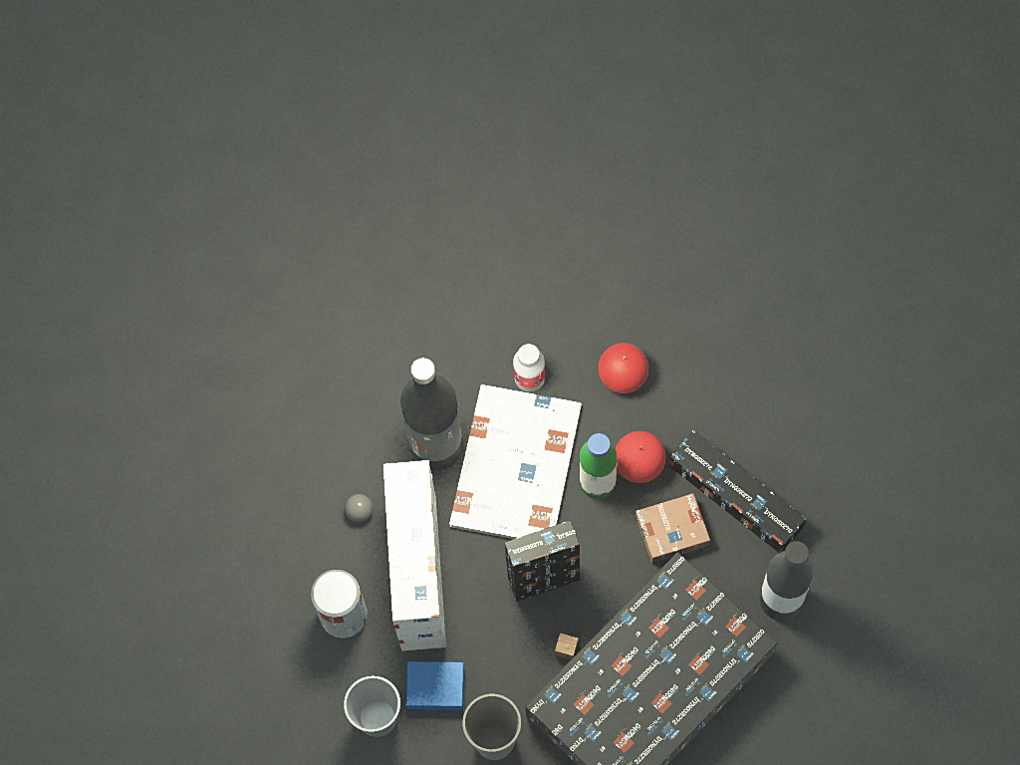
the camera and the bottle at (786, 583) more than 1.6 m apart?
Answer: Yes.
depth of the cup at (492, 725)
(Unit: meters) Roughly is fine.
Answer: Approximately 3.0 m.
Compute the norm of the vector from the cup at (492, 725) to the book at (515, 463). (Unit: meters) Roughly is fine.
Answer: Approximately 0.4 m.
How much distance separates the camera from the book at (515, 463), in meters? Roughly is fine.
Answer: Approximately 3.1 m.
